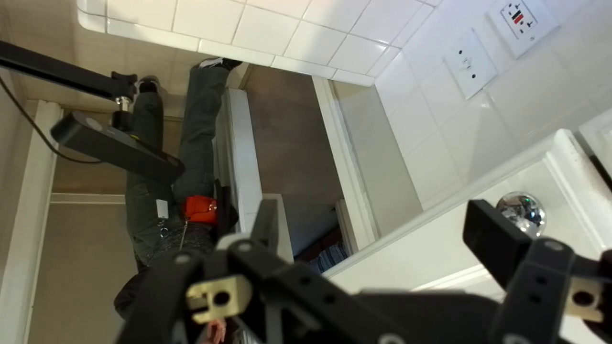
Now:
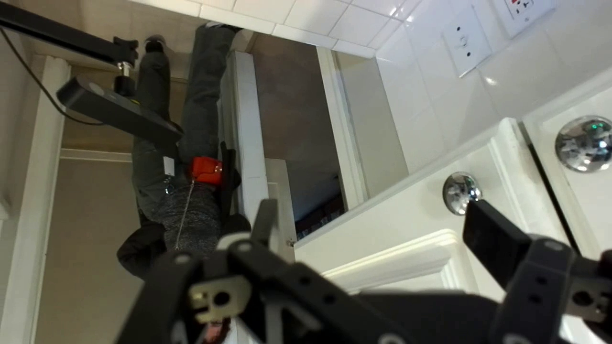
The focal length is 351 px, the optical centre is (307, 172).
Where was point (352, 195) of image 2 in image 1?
[359, 225]
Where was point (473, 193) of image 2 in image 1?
[535, 215]
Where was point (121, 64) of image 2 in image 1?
[119, 99]
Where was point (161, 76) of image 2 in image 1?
[155, 117]
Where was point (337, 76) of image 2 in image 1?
[336, 106]
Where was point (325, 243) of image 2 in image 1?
[347, 281]
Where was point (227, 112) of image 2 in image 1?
[223, 149]
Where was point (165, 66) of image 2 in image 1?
[158, 106]
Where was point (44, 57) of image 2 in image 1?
[36, 101]
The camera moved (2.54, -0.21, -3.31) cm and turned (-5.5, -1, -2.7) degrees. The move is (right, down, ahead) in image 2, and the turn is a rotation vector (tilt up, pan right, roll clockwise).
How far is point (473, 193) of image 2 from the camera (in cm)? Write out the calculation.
Match in image 1: (535, 215)
Lens distortion: small
Without the rotation = (535, 215) rotated by (5.5, 1, 2.7) degrees = (540, 192)
Parallax in x = 540 - 473 = 67 px
Pixels from centre = 540 - 307 = 233 px
Depth = (focal length * move right - pixels from centre * move ahead) / parallax = (351 * 2.54 - 233 * (-3.31)) / 67 = (891.54 - (-771.23)) / 67 = 1662.77 / 67 = 24.8 cm
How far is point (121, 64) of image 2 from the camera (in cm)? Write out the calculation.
Match in image 1: (119, 99)
Lens distortion: small
Without the rotation = (119, 99) rotated by (5.5, 1, 2.7) degrees = (127, 55)
Parallax in y = 55 - 64 = -9 px, too small to triangulate
Depth by eye ≈ 51.2 cm
